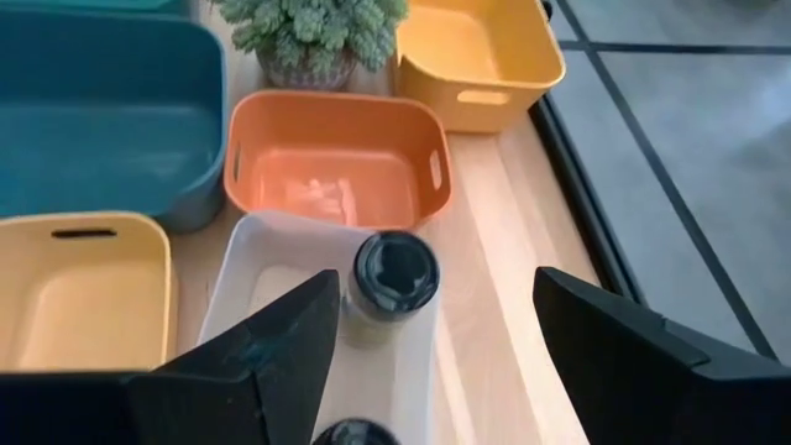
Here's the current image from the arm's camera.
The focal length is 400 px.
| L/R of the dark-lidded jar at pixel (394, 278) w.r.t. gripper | left |
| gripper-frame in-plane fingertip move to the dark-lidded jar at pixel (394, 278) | left by 0.5 in, then down by 1.6 in |
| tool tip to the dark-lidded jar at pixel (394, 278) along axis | 3.2 in |
